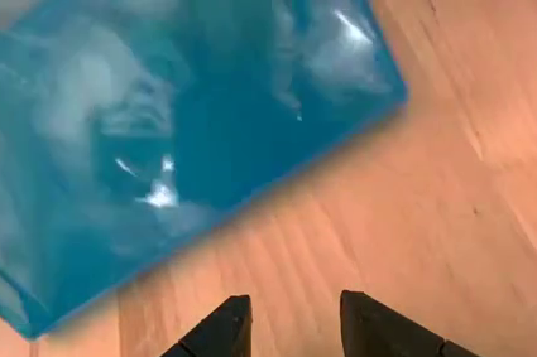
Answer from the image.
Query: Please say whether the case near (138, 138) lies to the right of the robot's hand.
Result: No
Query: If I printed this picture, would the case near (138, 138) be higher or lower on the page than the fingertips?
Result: Higher
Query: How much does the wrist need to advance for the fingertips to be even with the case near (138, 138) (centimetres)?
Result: 5 centimetres
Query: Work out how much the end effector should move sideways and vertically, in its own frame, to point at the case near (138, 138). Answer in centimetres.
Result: 5 centimetres to the left / 4 centimetres up
